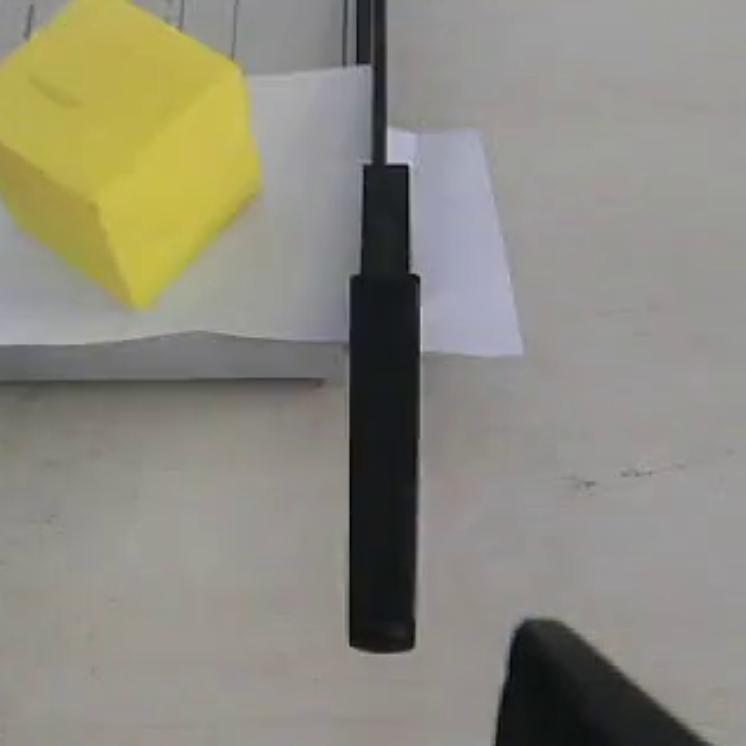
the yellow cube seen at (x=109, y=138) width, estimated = 8.1 cm.
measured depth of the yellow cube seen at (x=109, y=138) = 32.8 cm.
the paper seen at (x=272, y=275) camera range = 37.0 cm.
